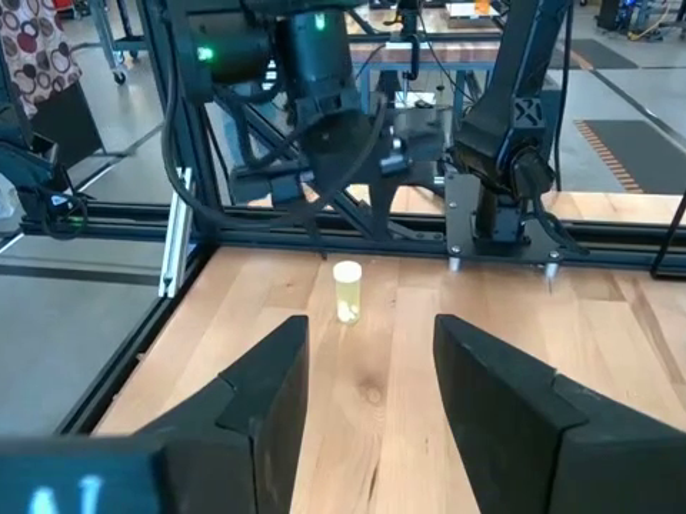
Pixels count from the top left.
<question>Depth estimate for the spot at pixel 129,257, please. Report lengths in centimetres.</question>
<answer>About 58.9 cm.</answer>
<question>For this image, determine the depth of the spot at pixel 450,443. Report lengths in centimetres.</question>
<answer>35.5 cm.</answer>
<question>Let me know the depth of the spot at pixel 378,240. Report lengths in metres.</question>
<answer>0.559 m.</answer>
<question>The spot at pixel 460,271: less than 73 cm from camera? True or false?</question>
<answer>True</answer>
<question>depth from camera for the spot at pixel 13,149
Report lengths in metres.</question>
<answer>I'd estimate 0.550 m.</answer>
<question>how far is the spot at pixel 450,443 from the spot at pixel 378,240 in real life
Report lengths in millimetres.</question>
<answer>Roughly 264 mm in a straight line.</answer>
